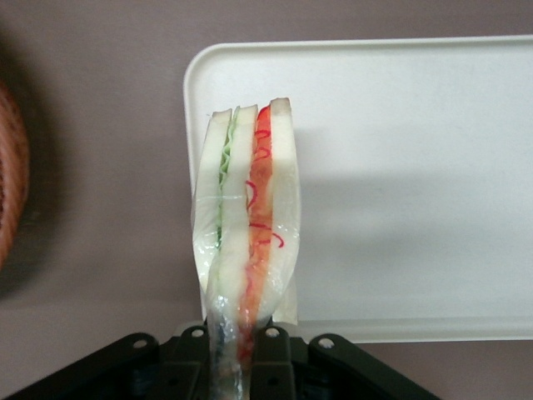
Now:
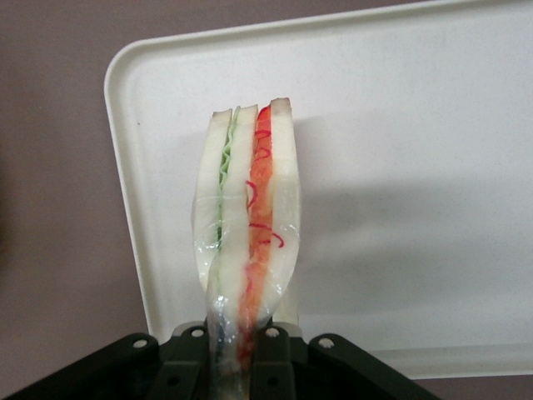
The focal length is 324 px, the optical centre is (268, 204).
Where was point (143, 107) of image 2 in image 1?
[214, 101]
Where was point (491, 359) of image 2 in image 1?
[479, 329]
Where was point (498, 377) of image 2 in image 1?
[482, 343]
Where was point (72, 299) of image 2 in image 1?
[130, 265]
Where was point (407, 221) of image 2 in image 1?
[426, 214]
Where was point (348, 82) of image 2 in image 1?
[392, 96]
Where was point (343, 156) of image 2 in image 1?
[381, 157]
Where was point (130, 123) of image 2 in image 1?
[201, 114]
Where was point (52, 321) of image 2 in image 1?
[110, 283]
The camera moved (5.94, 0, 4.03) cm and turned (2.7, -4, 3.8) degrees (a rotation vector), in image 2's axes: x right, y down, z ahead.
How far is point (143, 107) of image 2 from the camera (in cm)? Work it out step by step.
Same point in image 1: (214, 101)
Lens distortion: small
Without the rotation = (214, 101) rotated by (-2.7, 4, -3.8) degrees = (232, 121)
Disparity in x = 232 - 143 = 89 px
Pixels from centre = 232 - 268 = -36 px
Depth = (focal length * move right - pixels from centre * move ahead) / disparity = (324 * 5.94 - (-36) * 4.03) / 89 = (1924.56 - (-145.08)) / 89 = 2069.64 / 89 = 23.3 cm
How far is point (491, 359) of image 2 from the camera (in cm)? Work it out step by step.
Same point in image 1: (479, 329)
Lens distortion: small
Without the rotation = (479, 329) rotated by (-2.7, 4, -3.8) degrees = (526, 338)
Disparity in x = 526 - 491 = 35 px
Pixels from centre = 526 - 268 = 258 px
Depth = (focal length * move right - pixels from centre * move ahead) / disparity = (324 * 5.94 - 258 * 4.03) / 35 = (1924.56 - 1039.74) / 35 = 884.82 / 35 = 25.3 cm
